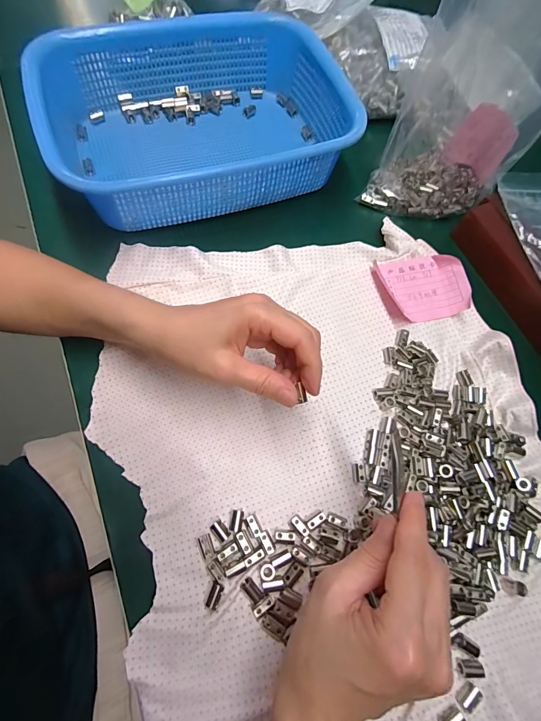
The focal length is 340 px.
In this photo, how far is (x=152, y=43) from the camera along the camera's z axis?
0.35 m

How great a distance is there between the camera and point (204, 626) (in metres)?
0.22

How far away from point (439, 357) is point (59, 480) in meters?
0.44

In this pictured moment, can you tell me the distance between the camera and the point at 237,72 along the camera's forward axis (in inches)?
15.69

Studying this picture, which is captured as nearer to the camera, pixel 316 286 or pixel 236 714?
pixel 236 714

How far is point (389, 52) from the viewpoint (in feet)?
1.33

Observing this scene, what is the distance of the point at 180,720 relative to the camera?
8.31 inches

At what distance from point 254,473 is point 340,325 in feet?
0.51

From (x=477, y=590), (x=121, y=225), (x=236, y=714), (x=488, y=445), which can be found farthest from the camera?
(x=121, y=225)

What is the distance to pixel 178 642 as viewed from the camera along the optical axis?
224mm

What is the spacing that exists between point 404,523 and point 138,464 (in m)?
0.19

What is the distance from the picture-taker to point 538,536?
26.4 cm

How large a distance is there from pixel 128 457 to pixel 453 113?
505mm

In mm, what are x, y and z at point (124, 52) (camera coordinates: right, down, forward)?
(-147, -312, 347)

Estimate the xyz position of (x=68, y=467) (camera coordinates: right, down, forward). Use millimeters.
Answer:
(-243, 129, 413)

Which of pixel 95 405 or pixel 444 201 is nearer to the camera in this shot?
pixel 95 405

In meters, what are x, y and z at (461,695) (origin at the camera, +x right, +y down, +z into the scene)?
(0.125, 0.220, 0.225)

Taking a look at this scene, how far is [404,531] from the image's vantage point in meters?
0.18

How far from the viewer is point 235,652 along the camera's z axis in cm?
22.5

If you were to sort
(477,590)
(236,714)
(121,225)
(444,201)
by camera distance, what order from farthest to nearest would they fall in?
1. (444,201)
2. (121,225)
3. (477,590)
4. (236,714)

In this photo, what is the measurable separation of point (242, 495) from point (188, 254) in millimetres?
221

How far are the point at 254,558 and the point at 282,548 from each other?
0.02m

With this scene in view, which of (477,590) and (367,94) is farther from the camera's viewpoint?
(367,94)
